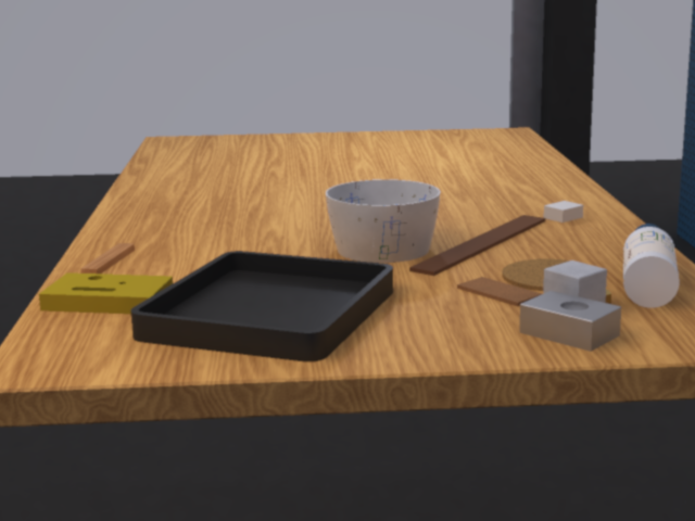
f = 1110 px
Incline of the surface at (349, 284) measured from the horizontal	2 deg
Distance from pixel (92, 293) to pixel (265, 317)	16 cm
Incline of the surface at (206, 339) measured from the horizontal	90 deg
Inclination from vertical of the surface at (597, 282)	0 deg
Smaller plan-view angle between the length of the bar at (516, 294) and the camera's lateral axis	48 deg
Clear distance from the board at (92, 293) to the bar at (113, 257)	4 cm
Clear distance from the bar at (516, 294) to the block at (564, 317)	4 cm
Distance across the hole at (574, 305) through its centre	2 cm
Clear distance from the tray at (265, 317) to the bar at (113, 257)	12 cm
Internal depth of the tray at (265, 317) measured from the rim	2 cm
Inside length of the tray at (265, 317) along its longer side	18 cm
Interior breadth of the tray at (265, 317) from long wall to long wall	16 cm
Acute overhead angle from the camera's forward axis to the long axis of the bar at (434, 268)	36 deg
